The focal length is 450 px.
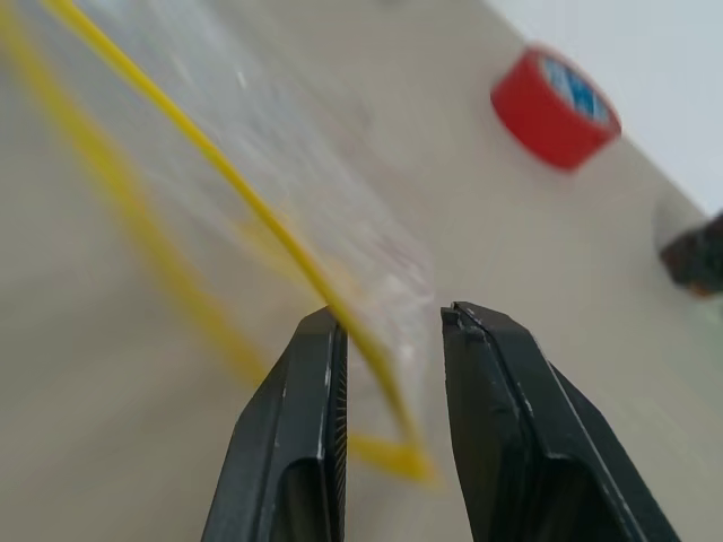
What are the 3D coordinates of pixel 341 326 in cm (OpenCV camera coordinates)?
(-0.3, 1.0, 8.2)

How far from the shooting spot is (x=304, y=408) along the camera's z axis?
0.063m

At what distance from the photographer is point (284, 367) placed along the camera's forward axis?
0.232 ft

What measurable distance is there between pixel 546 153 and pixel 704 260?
167mm

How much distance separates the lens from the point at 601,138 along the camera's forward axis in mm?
386

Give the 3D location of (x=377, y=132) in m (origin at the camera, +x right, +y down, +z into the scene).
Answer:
(0.015, -0.091, 0.292)

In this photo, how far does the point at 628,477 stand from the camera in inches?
2.26

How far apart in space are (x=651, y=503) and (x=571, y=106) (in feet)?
1.342

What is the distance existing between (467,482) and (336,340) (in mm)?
32

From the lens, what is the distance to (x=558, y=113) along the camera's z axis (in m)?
0.392

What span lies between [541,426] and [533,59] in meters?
0.426

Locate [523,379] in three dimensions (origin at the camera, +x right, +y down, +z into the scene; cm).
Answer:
(2.5, 1.6, 6.5)

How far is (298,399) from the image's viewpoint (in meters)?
0.065

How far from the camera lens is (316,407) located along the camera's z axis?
0.207ft

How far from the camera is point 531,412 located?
6.0 cm

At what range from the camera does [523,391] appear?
6.3 centimetres

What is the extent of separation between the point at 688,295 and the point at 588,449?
1.462ft
